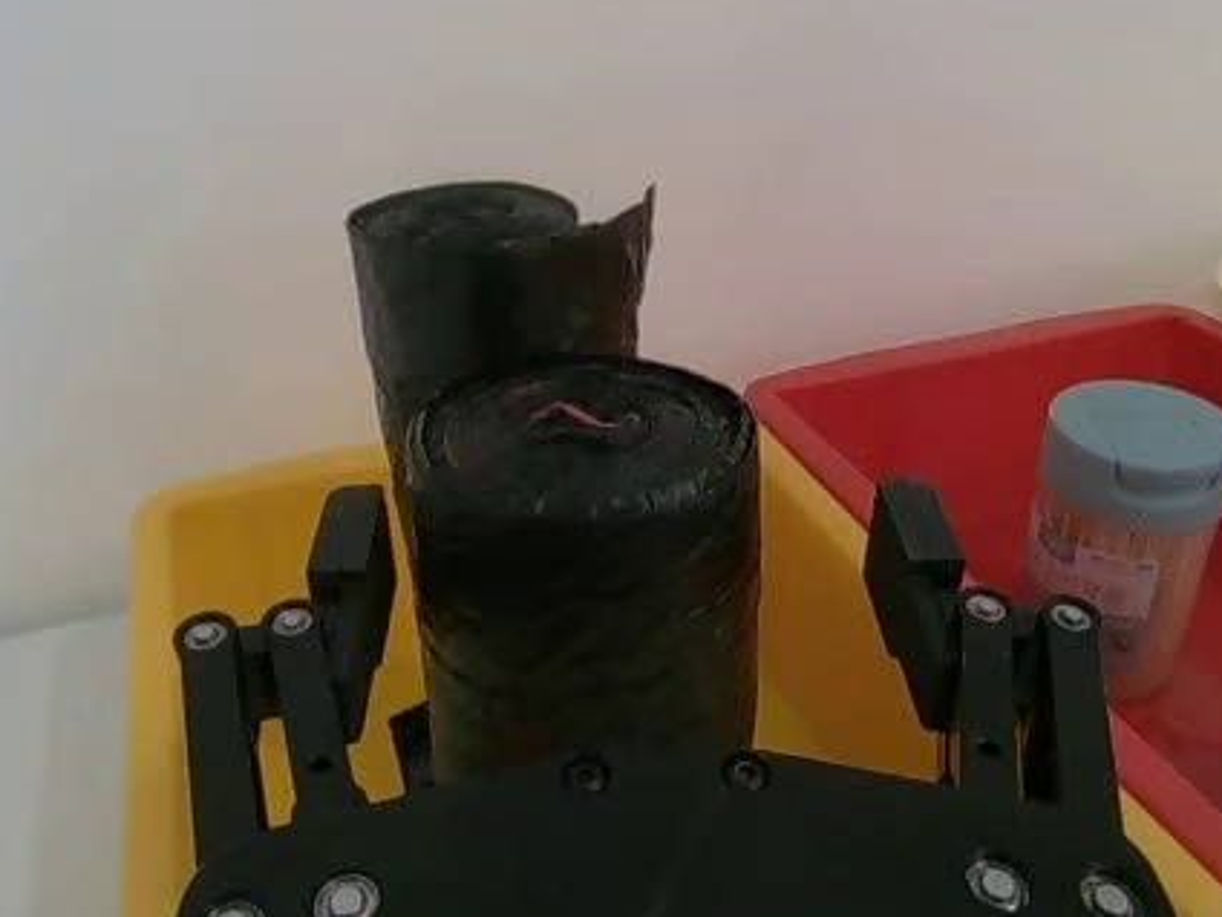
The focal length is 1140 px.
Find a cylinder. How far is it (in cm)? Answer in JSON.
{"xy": [583, 491], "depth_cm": 15.2}
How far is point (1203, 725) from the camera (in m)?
0.322
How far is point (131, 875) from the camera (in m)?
0.205
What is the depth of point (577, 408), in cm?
16.3
